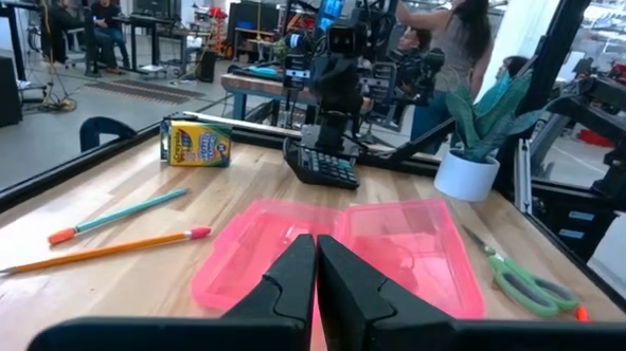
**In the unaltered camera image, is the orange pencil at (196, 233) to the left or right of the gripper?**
Left

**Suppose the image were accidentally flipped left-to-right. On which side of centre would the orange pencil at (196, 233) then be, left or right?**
Right

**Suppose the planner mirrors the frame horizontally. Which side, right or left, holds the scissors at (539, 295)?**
Left

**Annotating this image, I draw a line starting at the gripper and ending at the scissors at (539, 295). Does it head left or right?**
Right

